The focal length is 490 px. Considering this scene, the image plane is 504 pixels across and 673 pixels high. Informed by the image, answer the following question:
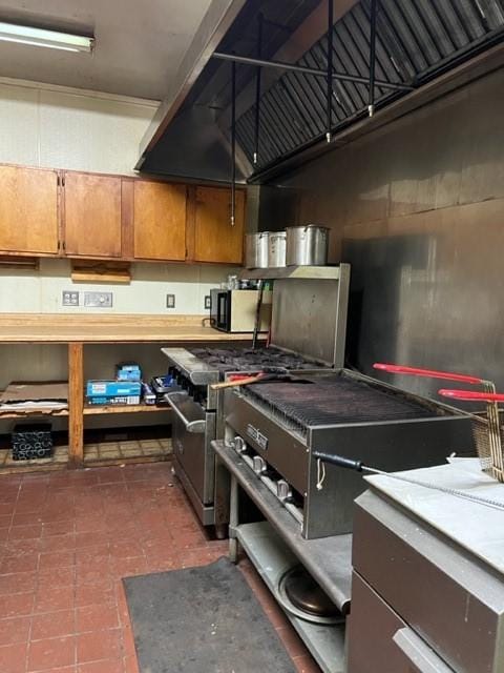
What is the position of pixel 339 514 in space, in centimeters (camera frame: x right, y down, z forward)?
(27, 54, 149)

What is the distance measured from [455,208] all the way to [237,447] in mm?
1354

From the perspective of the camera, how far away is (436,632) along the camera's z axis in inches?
34.5

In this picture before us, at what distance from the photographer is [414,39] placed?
191cm

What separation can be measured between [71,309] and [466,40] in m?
3.21

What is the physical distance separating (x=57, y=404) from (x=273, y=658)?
7.54 feet

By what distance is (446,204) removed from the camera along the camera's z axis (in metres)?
2.04

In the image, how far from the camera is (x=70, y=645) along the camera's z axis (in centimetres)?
178

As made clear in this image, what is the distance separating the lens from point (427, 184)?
84.8 inches

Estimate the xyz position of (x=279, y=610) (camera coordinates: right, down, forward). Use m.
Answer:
(0.11, 1.11, 1.98)

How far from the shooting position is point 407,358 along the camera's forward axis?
227cm

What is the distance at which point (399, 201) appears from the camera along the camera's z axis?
2352 mm

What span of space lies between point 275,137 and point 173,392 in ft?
5.99

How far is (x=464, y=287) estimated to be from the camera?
1934mm

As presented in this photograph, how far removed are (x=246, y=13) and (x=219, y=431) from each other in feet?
6.67

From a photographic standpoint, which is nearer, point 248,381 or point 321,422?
point 321,422

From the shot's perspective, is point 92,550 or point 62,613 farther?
point 92,550

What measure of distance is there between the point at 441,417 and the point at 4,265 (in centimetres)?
338

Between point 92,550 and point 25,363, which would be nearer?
point 92,550

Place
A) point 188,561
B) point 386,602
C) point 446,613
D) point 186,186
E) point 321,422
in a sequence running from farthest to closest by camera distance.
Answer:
point 186,186
point 188,561
point 321,422
point 386,602
point 446,613

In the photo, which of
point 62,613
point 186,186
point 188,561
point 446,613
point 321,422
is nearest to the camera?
point 446,613

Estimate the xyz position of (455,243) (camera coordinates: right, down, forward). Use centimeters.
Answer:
(83, -38, 199)

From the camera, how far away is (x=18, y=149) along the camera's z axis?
11.9 feet
